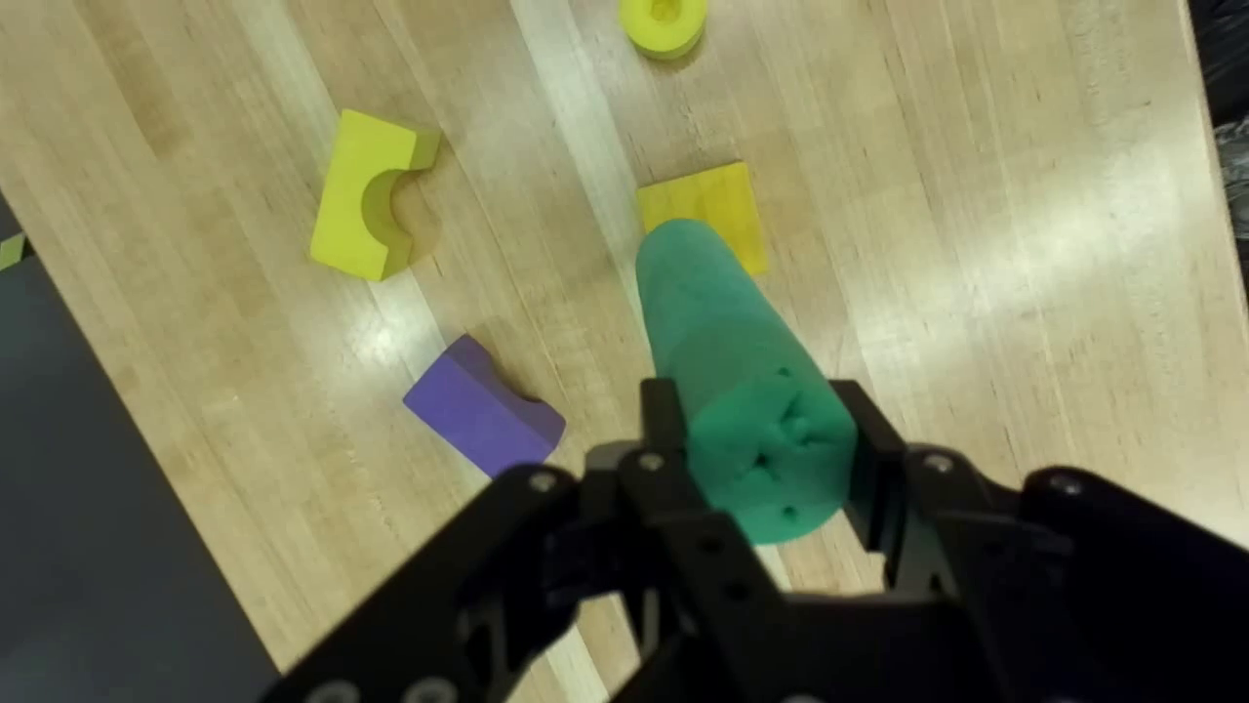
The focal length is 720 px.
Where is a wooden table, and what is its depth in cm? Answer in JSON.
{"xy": [215, 292], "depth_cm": 40.3}
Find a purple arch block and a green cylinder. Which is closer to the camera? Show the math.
Purple arch block: pixel (478, 408), depth ≈ 36.5 cm
Green cylinder: pixel (746, 376), depth ≈ 14.1 cm
Comparison: 14.1 < 36.5
Closer: green cylinder
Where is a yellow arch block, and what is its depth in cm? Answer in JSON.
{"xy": [344, 200], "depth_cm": 34.2}
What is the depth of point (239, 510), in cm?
44.2
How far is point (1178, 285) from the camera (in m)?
0.355
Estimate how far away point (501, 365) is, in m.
0.400
